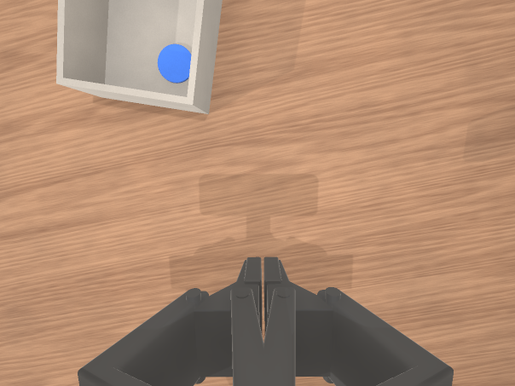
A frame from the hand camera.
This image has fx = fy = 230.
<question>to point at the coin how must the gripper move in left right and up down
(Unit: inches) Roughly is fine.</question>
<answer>2 to the left, 5 up</answer>
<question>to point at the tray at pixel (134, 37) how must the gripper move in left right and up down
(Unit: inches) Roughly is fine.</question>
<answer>4 to the left, 5 up</answer>
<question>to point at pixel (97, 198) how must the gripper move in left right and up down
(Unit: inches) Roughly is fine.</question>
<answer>5 to the left, 1 up</answer>
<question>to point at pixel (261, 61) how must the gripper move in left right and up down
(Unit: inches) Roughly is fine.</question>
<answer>0 to the left, 5 up</answer>
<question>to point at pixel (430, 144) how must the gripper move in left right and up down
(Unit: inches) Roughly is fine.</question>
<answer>5 to the right, 2 up</answer>
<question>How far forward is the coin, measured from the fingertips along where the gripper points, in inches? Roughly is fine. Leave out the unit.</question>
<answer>3</answer>
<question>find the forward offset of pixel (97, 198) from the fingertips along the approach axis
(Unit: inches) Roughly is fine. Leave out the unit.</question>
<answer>3</answer>
